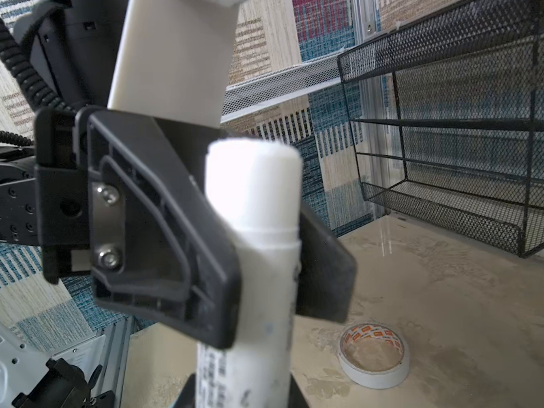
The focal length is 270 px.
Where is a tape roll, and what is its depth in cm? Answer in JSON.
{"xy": [378, 380], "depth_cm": 34.6}
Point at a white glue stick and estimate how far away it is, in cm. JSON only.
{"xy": [253, 168], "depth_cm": 5.6}
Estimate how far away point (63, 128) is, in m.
0.102
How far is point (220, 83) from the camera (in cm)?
11.9
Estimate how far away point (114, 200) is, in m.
0.091
